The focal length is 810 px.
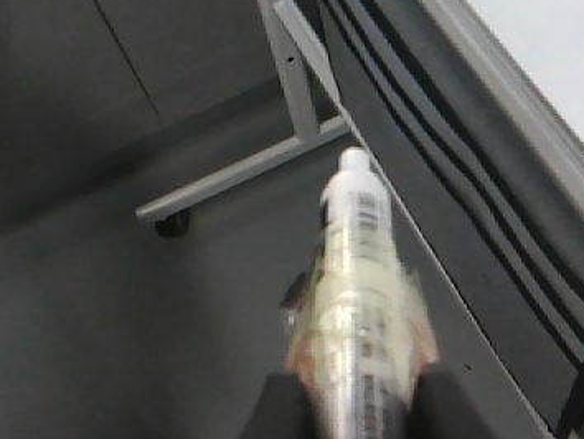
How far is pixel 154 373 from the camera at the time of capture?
1190 millimetres

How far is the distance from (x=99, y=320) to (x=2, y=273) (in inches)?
7.46

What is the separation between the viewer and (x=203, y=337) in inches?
47.36

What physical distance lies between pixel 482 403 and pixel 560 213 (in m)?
0.709

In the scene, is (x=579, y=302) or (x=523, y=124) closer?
(x=523, y=124)

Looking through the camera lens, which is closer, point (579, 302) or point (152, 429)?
point (579, 302)

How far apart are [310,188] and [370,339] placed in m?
1.170

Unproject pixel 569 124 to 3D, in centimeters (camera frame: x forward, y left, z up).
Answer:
(31.3, -11.0, 3.8)

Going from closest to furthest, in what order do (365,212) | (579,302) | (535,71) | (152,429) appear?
(365,212)
(535,71)
(579,302)
(152,429)

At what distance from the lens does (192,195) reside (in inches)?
49.65

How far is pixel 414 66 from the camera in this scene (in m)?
0.523

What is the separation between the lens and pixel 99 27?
3.382 ft

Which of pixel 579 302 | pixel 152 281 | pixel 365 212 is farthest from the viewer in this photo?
pixel 152 281

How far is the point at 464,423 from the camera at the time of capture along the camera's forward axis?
3.72 inches

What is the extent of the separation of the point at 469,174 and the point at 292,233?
29.81 inches

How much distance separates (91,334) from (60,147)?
0.279m

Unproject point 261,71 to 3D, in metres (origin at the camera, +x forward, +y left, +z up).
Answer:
(1.232, 0.046, 0.224)

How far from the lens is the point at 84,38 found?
1.039 metres

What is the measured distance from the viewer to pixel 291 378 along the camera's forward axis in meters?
0.111

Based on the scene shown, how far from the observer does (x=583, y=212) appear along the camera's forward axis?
1.008 ft

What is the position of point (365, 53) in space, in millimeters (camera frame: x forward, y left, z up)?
(605, -55, 125)

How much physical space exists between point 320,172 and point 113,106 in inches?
13.14

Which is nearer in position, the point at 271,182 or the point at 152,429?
the point at 152,429
